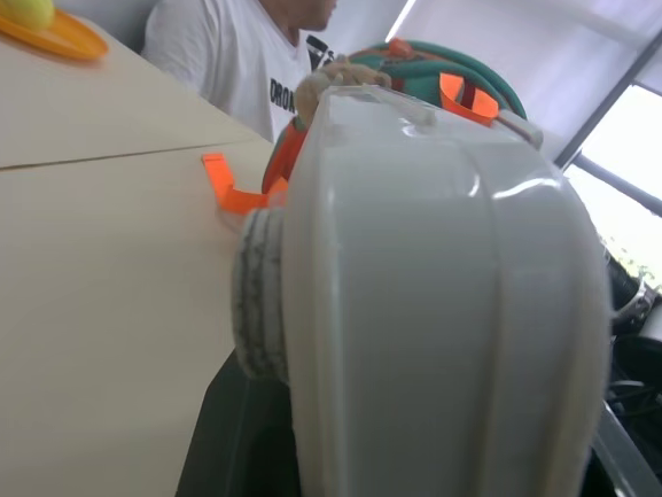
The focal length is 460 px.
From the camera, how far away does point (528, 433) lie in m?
0.059

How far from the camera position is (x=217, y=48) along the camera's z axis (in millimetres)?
871

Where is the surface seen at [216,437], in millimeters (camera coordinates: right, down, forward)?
(-16, 26, 60)

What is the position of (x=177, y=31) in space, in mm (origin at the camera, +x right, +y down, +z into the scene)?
(-283, -400, 827)

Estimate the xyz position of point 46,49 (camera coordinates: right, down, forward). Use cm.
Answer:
(-30.0, -21.0, 46.9)

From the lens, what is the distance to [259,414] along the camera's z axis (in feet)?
0.204

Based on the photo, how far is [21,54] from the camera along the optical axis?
0.424 meters

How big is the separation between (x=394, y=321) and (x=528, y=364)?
0.059ft

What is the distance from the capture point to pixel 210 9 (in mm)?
850

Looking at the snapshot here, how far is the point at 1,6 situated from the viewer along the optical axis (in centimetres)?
48.0

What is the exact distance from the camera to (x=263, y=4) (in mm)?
1003

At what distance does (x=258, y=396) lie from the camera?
0.210ft

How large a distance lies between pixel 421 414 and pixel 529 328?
0.017 meters

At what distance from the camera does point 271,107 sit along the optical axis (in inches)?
37.65
